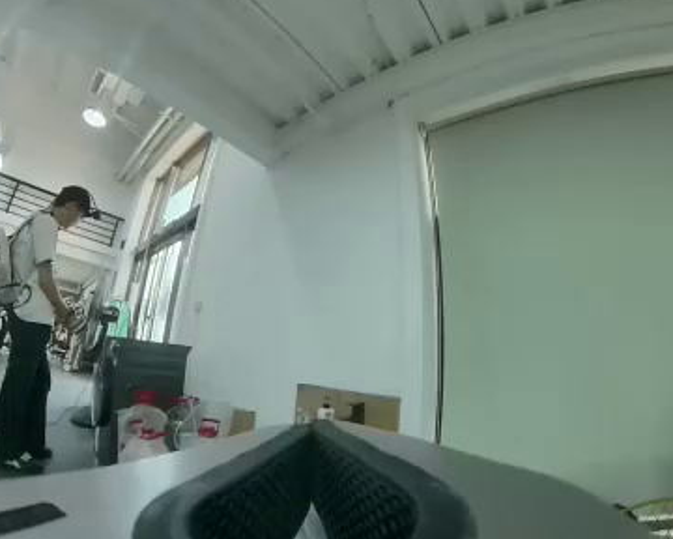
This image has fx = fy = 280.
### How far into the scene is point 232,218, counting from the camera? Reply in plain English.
The camera sees point 232,218 at a depth of 2.48 m.

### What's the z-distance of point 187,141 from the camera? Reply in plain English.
From the viewpoint of this photo, point 187,141 is 4.60 m away.

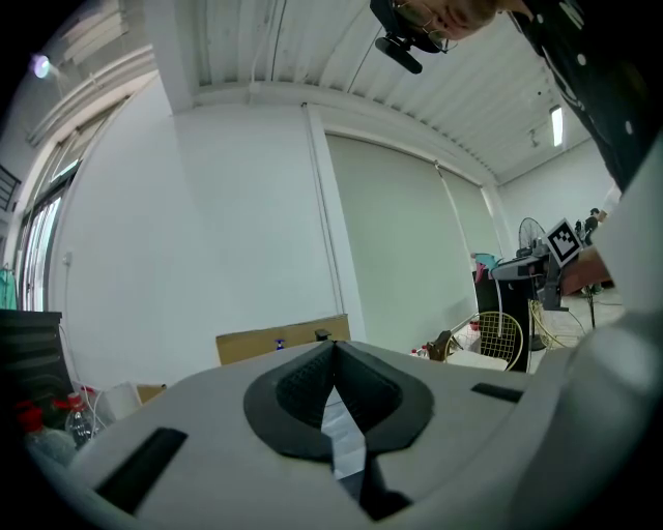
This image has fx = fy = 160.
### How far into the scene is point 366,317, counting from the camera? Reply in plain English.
The camera sees point 366,317 at a depth of 1.03 m.

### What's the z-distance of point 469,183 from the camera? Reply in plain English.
From the viewpoint of this photo, point 469,183 is 2.24 m away.

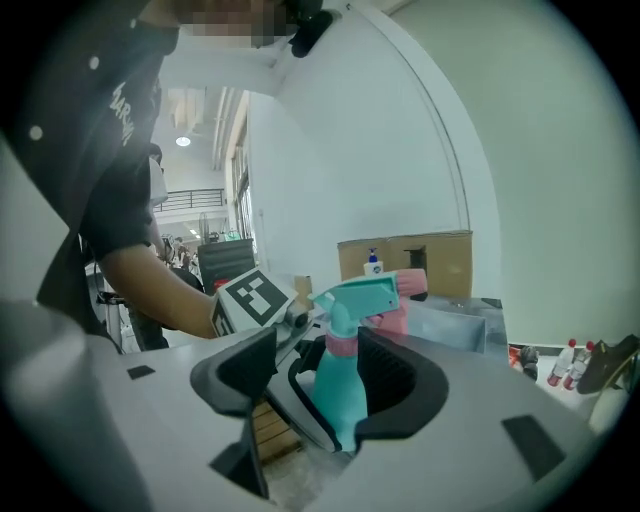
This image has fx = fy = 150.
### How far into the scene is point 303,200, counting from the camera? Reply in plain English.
The camera sees point 303,200 at a depth of 1.09 m.

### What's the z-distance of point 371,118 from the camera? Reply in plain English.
From the viewpoint of this photo, point 371,118 is 0.54 m away.

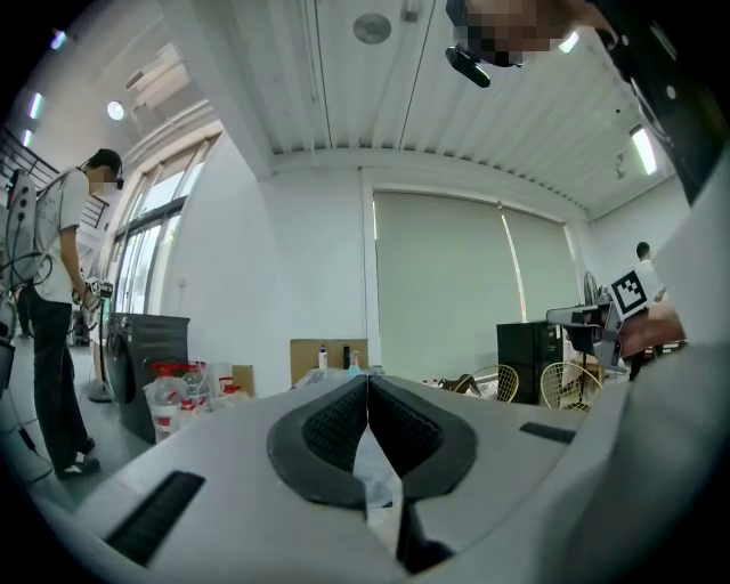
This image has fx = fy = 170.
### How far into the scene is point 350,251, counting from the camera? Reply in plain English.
The camera sees point 350,251 at a depth of 1.49 m.

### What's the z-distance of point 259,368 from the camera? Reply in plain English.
From the viewpoint of this photo, point 259,368 is 1.26 m away.

